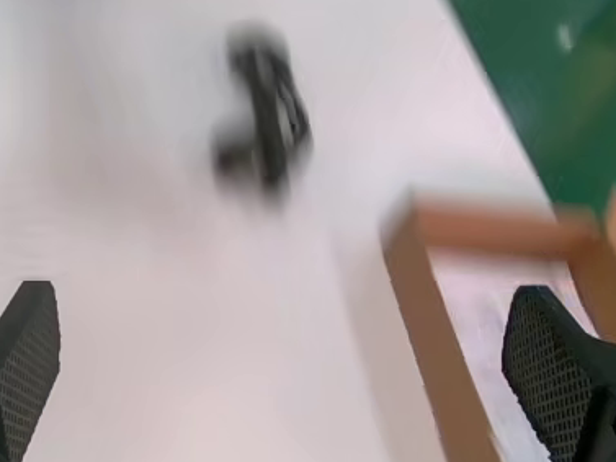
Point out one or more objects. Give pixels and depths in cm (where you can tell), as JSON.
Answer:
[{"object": "box", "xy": [455, 382], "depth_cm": 45.0}, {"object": "cord", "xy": [267, 118]}]

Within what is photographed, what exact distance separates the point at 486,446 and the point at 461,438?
0.069ft

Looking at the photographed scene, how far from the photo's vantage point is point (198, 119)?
579mm

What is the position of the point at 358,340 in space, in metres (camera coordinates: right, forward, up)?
(0.033, 0.481, -0.074)

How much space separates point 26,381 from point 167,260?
1.183 ft

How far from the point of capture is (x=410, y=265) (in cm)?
51.0

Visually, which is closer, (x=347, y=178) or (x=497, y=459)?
(x=497, y=459)

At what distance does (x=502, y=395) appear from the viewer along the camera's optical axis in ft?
1.600

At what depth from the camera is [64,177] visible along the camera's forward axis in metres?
0.501

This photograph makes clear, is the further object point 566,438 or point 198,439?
point 198,439

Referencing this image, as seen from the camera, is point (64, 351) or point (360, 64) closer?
point (64, 351)

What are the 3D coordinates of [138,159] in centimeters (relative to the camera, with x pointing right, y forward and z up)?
(-13.0, 53.3, 5.4)

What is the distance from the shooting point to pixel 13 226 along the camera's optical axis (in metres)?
0.460

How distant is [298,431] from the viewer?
425 millimetres

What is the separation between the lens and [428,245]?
0.547 meters

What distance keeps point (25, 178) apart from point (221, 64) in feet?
0.719

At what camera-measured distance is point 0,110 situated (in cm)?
52.5

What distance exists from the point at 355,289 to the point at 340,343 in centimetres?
4.9
